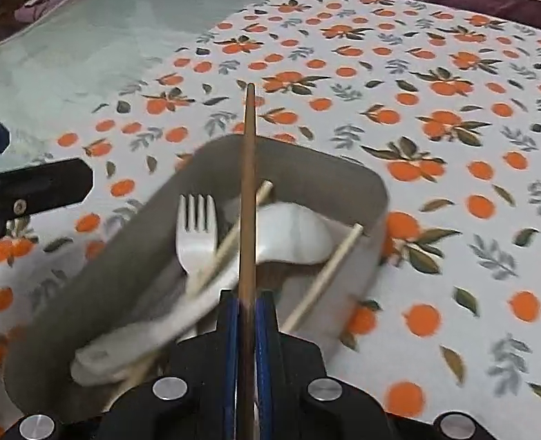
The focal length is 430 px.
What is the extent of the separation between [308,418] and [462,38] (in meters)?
0.52

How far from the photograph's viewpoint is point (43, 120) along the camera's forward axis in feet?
1.45

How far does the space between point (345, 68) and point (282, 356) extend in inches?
15.26

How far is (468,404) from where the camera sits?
18.8cm

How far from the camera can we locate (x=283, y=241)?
246mm

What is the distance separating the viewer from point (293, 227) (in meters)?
0.25

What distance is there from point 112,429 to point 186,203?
0.20 metres

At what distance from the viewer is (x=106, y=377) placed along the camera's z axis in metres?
0.20

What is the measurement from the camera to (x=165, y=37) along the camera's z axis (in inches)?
21.65

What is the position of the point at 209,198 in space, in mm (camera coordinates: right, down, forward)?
(-38, -13, 263)

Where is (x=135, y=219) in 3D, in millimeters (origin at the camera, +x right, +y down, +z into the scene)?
(-75, 0, 231)

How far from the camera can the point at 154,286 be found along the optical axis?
259 mm

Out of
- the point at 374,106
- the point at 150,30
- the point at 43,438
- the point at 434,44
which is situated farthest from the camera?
the point at 150,30

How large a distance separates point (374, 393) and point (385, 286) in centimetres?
6.7

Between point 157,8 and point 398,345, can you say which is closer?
point 398,345

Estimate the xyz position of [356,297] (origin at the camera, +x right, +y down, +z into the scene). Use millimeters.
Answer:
(49, 44, 237)

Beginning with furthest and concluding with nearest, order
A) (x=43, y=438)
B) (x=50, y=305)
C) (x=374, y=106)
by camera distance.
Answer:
(x=374, y=106) → (x=50, y=305) → (x=43, y=438)

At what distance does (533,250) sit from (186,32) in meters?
0.51

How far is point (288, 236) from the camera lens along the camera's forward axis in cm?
24.7

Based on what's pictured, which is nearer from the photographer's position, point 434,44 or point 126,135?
point 126,135

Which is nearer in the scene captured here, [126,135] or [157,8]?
[126,135]

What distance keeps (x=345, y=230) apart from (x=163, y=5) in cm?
58.9

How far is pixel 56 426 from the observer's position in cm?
6.6
